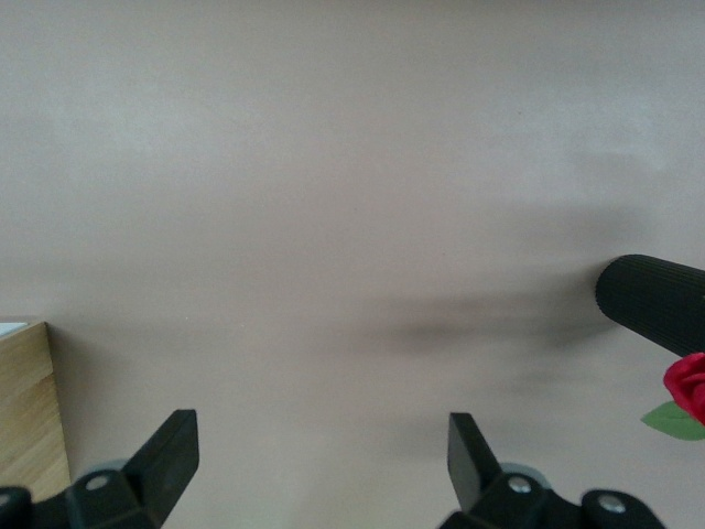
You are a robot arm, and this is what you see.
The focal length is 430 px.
<question>Cutting a taut straight cable from the camera to each object, which object, the red rose at (684, 379) or the green leaf at (669, 418), gets the longer cable?
[1] the red rose [2] the green leaf</question>
<answer>[2] the green leaf</answer>
<question>If the green leaf at (669, 418) and the red rose at (684, 379) swapped places, would the green leaf at (669, 418) look bigger to the camera afterward?
[1] yes [2] no</question>
<answer>[1] yes</answer>
